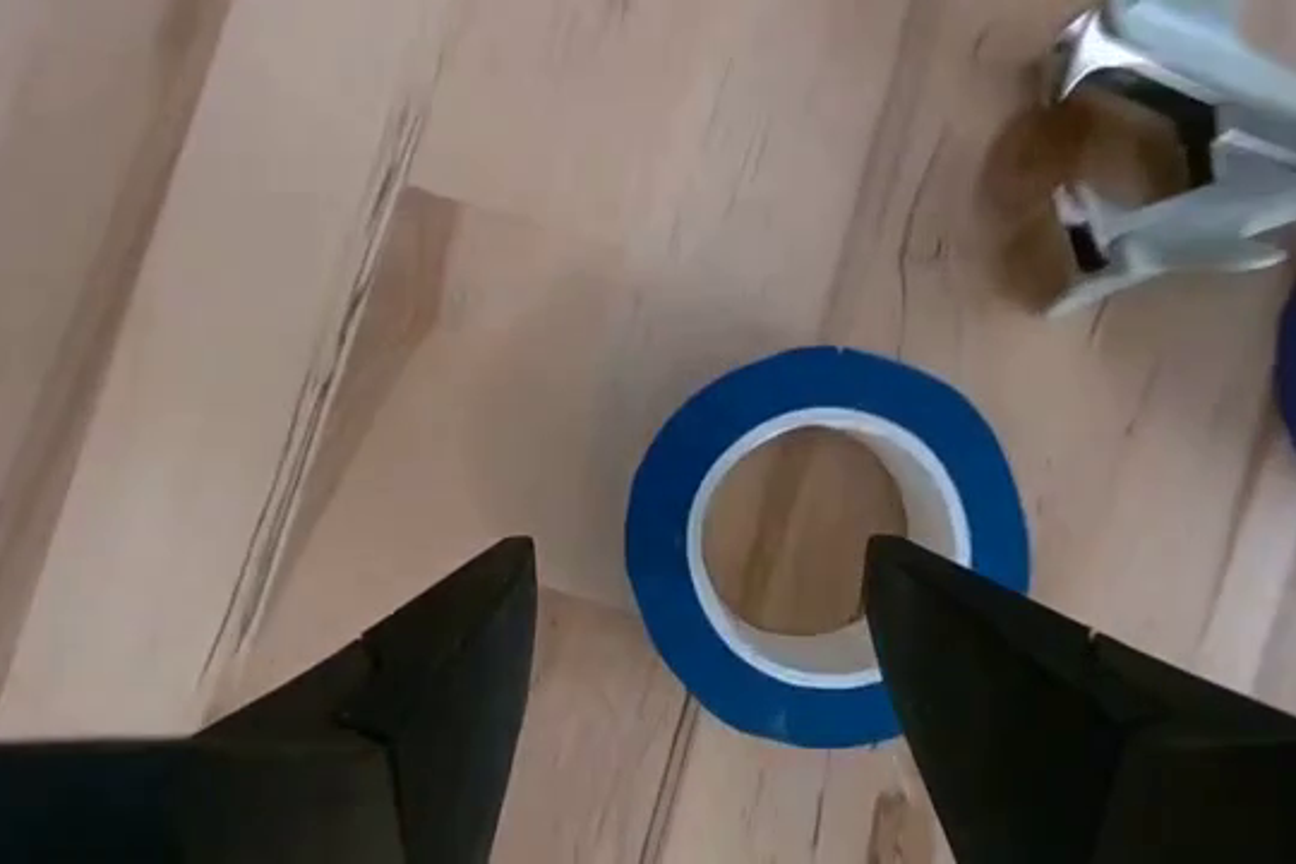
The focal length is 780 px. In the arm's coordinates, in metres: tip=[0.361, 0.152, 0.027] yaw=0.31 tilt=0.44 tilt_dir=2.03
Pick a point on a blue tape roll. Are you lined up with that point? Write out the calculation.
Blue tape roll: pixel (831, 550)
Spot straight below the gripper: (712, 556)
Gap right in the picture ≈ 0.021 m
Gap up in the picture ≈ 0.000 m
Picture right, in the arm's axes = (cos(yaw), sin(yaw)) = (cos(0.31), sin(0.31)) = (0.952, 0.305)
Picture up, in the arm's axes = (-sin(yaw), cos(yaw)) = (-0.305, 0.952)
Move = gap right · picture right + gap up · picture up = 0.021 · (0.952, 0.305) + 0.000 · (-0.305, 0.952) = (0.020, 0.006) m
Goal = tip + move = (0.361, 0.152) + (0.020, 0.006) = (0.381, 0.158) m
Distance to move = √(0.020² + 0.006²) = 0.021 m
Lined up (within 0.02 m)? 0.021 ≥ 0.02, so no
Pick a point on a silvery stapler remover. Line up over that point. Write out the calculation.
Silvery stapler remover: pixel (1189, 145)
Spot straight below the gripper: (712, 556)
Gap right in the picture ≈ 0.081 m
Gap up in the picture ≈ 0.069 m
Picture right, in the arm's axes = (cos(yaw), sin(yaw)) = (cos(0.31), sin(0.31)) = (0.952, 0.305)
Picture up, in the arm's axes = (-sin(yaw), cos(yaw)) = (-0.305, 0.952)
Move = gap right · picture right + gap up · picture up = 0.081 · (0.952, 0.305) + 0.069 · (-0.305, 0.952) = (0.056, 0.090) m
Goal = tip + move = (0.361, 0.152) + (0.056, 0.090) = (0.417, 0.242) m
Distance to move = √(0.056² + 0.090²) = 0.106 m
Already lined up (within 0.02 m)? 0.106 ≥ 0.02, so no
